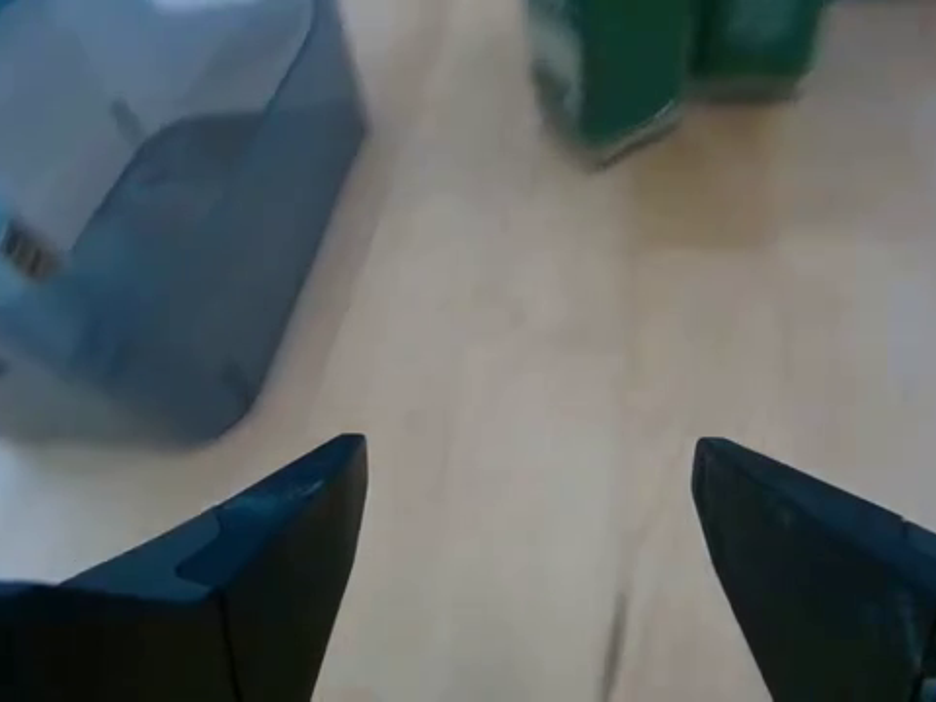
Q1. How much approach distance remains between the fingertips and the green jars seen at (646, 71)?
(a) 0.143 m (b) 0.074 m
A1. a

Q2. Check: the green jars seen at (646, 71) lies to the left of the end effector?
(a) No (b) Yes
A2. a

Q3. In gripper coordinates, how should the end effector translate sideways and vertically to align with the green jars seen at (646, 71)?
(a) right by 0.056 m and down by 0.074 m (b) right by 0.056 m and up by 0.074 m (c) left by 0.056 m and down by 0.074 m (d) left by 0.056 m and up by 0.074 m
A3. b

